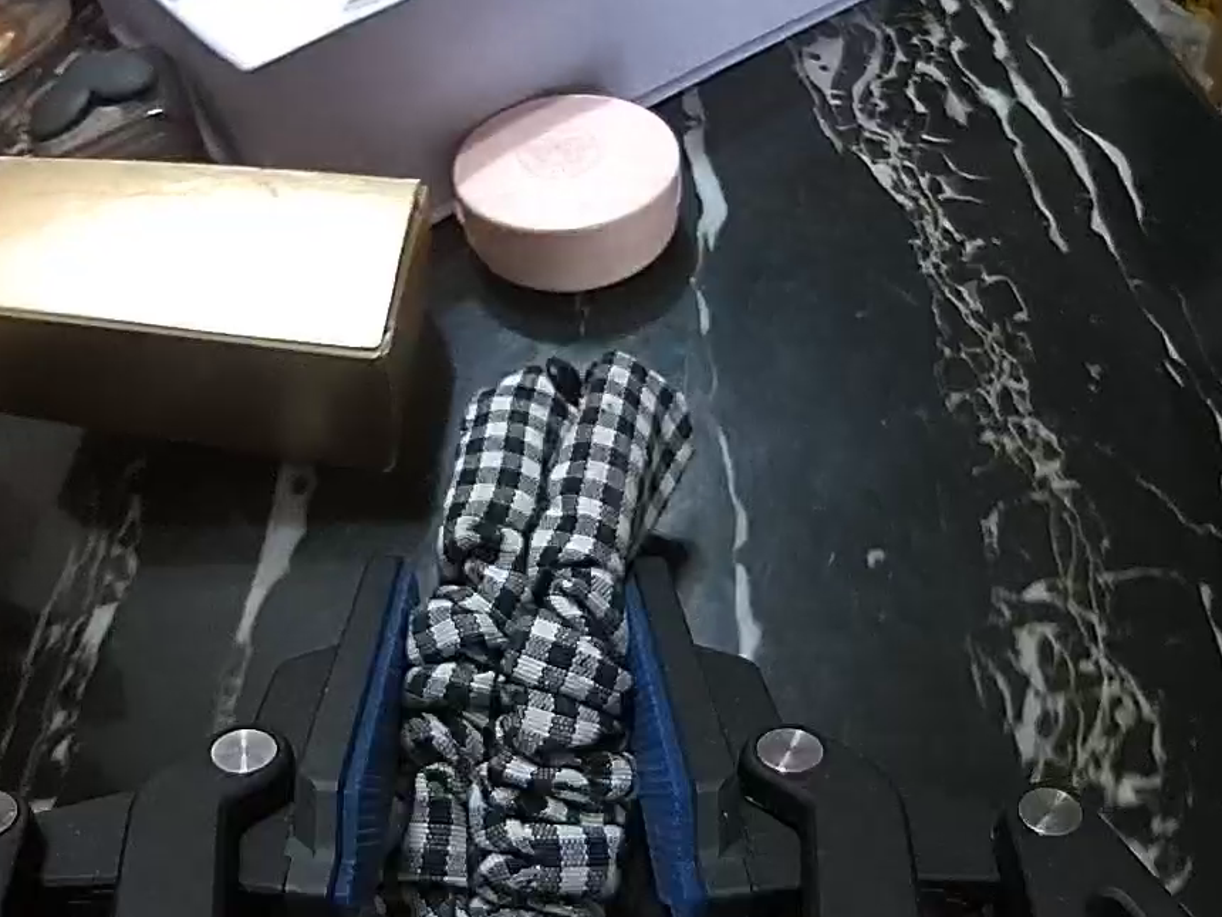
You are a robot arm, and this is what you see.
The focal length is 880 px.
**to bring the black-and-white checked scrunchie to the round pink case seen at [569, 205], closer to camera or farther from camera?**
farther

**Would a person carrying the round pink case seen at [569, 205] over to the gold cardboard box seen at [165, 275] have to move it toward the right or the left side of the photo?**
left

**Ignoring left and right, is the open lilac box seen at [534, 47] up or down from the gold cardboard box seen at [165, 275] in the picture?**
up

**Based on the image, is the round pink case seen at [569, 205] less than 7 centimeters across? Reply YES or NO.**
YES

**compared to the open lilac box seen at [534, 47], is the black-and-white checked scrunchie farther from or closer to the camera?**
closer

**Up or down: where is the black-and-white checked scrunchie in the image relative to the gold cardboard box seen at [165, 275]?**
down

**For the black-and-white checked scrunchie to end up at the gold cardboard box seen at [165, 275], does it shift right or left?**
left

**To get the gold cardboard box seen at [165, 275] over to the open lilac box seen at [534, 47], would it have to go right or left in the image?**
right

